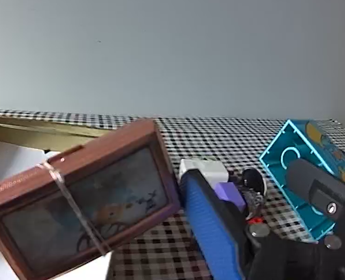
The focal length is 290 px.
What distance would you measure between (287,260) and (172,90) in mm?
481

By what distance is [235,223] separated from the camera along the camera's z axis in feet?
0.299

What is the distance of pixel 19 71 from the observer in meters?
0.448

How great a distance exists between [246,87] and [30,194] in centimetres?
55.1

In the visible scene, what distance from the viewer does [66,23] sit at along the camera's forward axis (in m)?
0.431

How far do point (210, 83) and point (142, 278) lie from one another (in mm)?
413

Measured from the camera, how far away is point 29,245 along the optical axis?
0.292 ft

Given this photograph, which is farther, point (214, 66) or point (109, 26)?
point (214, 66)

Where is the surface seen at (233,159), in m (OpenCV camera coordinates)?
(0.097, 0.032, 0.446)

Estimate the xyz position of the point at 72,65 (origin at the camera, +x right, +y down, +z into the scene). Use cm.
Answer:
(-17.6, -13.2, 47.0)

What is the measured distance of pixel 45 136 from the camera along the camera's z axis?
346 mm

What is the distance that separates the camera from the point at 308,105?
0.656 m

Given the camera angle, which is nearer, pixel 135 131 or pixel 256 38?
pixel 135 131

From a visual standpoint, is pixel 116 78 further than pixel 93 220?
Yes

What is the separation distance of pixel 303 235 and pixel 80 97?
433 mm

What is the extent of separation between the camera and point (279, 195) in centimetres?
37.4

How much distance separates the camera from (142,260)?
24.5cm

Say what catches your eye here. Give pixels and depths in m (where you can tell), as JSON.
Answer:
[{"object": "brown box", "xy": [80, 203], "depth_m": 0.097}, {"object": "white adapter", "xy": [205, 170]}]
